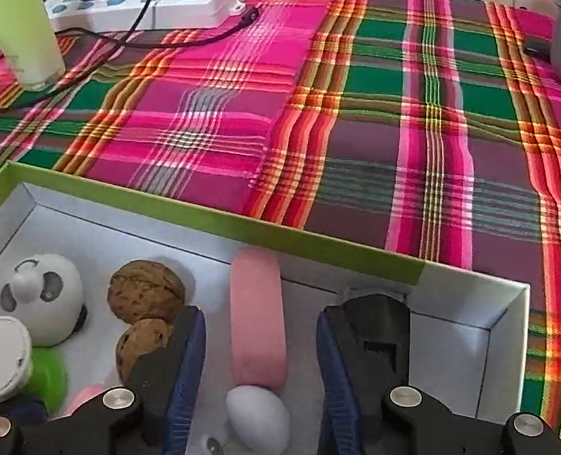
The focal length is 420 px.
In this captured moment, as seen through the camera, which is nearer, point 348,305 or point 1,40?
point 348,305

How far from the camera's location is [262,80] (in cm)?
25.7

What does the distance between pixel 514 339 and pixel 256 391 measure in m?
0.083

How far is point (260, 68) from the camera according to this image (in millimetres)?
264

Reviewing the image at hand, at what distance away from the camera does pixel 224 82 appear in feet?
0.851

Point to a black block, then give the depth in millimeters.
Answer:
(378, 322), 130 millimeters

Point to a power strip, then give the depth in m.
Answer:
[151, 1], 0.311 m

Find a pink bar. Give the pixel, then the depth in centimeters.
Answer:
(257, 328), 13.2 centimeters

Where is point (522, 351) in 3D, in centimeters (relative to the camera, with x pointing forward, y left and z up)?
(10.6, -7.3, -3.7)

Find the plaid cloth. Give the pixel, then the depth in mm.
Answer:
(396, 111), 225 mm

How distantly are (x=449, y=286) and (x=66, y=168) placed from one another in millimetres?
213

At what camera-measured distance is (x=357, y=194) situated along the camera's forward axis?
7.55 inches

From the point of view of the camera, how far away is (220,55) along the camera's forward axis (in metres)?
0.281

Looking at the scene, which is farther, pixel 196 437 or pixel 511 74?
pixel 511 74

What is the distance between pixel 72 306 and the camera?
153 millimetres

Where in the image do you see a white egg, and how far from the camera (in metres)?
[258, 418], 0.115 metres

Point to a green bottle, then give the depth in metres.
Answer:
(16, 10), 0.237 metres

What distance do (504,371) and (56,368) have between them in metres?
0.165

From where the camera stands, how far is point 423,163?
20.0cm

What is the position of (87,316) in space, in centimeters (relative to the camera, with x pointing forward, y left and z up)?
(16.3, 8.2, -3.9)

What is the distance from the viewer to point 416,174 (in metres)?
0.196

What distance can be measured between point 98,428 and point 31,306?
0.338 feet

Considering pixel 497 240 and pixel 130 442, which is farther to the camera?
pixel 497 240
